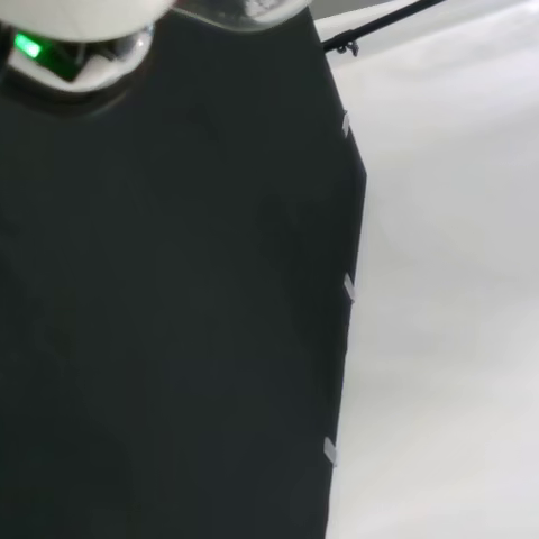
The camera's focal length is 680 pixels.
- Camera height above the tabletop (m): 0.28
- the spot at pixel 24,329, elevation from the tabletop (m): 0.00
